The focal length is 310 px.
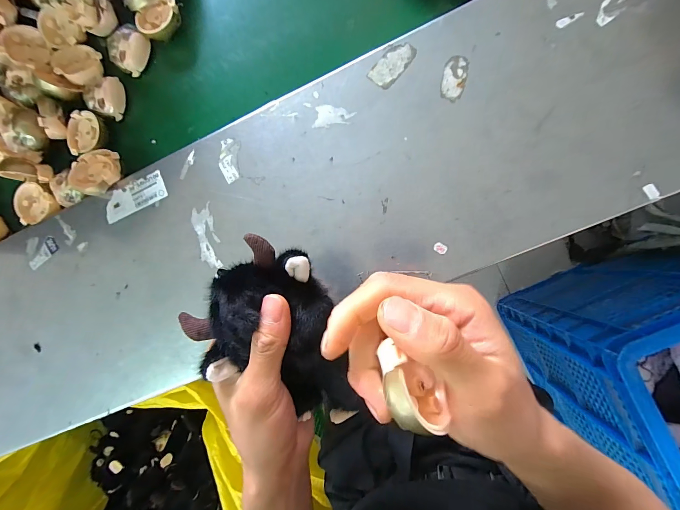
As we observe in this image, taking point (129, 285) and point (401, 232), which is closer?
point (401, 232)

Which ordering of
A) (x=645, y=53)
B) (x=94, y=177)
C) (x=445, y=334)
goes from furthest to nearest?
(x=94, y=177), (x=645, y=53), (x=445, y=334)

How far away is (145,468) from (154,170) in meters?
0.665

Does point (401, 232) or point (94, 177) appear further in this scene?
point (94, 177)

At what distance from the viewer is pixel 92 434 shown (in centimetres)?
71.0

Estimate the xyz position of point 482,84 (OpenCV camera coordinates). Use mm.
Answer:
(136, -161, 295)

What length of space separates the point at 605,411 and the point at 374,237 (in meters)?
0.620

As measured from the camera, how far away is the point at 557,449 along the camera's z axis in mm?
170

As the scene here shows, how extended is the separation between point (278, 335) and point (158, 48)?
388 millimetres

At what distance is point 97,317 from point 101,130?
0.218 meters

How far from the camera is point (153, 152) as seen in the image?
375 mm

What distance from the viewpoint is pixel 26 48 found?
1.227 ft

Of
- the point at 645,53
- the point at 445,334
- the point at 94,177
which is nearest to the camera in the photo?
the point at 445,334

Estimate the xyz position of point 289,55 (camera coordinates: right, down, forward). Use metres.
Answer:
(-0.057, -0.227, 0.354)

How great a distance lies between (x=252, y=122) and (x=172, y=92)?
0.126 metres

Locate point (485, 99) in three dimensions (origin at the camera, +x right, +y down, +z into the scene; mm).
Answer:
(139, -148, 295)

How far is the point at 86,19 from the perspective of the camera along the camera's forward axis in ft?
1.143

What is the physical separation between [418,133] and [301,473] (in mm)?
309

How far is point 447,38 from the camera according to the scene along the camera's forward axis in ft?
0.983

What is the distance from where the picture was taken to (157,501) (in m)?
0.606

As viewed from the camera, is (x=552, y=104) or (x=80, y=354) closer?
(x=552, y=104)

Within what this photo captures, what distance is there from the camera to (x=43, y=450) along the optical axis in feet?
2.129

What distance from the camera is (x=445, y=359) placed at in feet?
0.433
